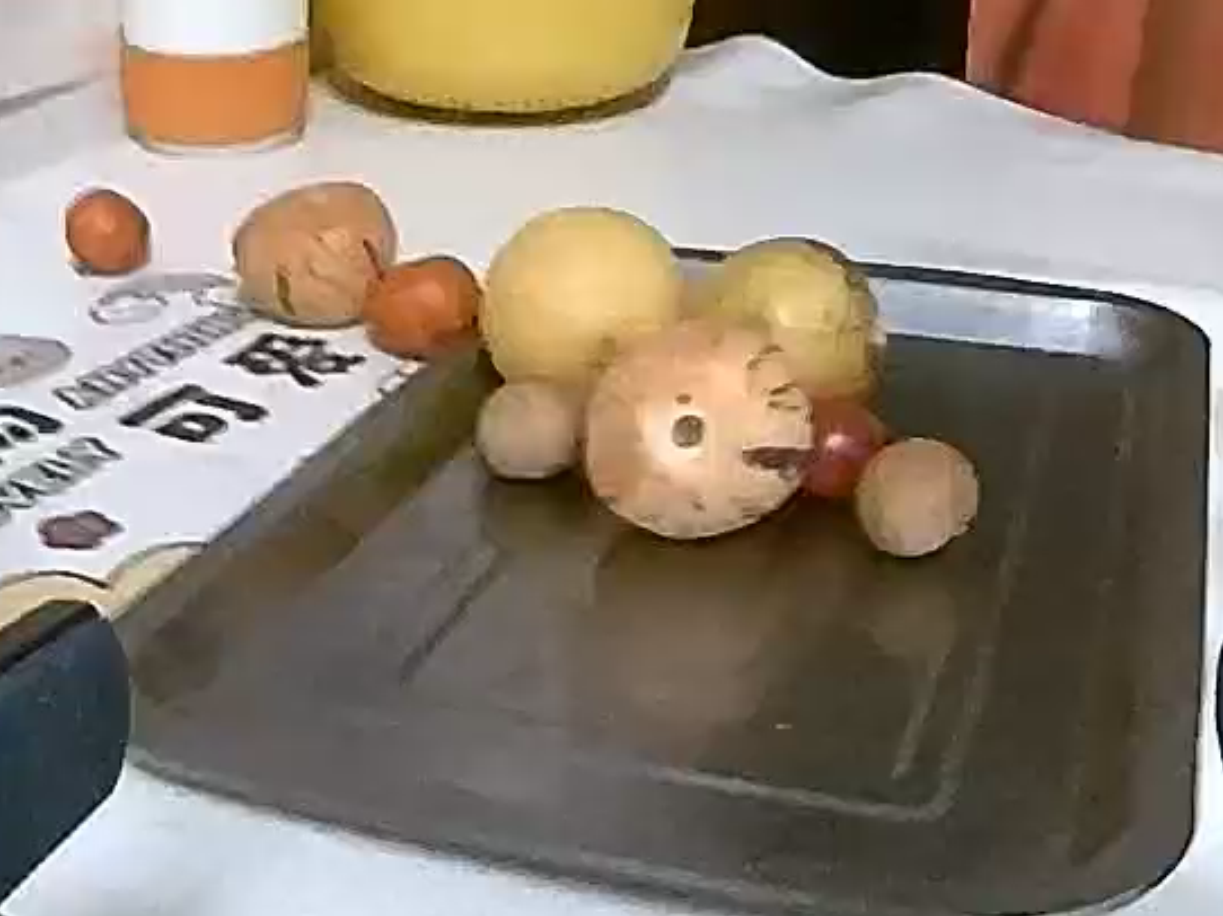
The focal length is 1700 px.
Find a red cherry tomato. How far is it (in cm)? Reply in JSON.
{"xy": [847, 432], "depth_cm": 39.3}
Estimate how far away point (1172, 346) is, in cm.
47.2
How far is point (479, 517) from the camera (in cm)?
38.7
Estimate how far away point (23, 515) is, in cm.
37.2
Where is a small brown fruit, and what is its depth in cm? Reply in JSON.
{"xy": [308, 249], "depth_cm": 48.3}
